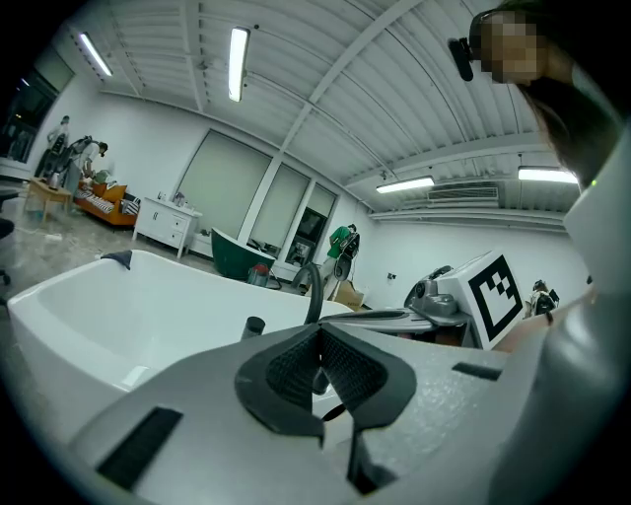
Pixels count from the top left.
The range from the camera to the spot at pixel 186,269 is 0.65 m.
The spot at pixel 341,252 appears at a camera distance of 2.45 m.
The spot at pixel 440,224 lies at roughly 2.70 m from the camera.
